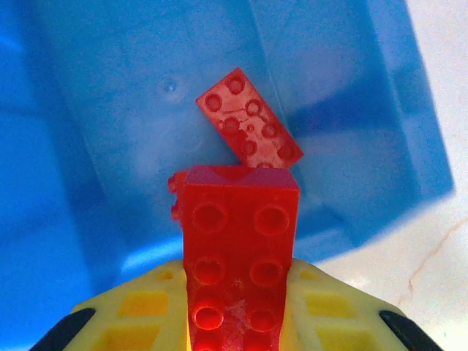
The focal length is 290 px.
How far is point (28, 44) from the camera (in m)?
0.156
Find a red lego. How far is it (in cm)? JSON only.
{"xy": [232, 105], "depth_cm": 16.2}
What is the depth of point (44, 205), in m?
0.124
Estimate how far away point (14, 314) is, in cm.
9.2
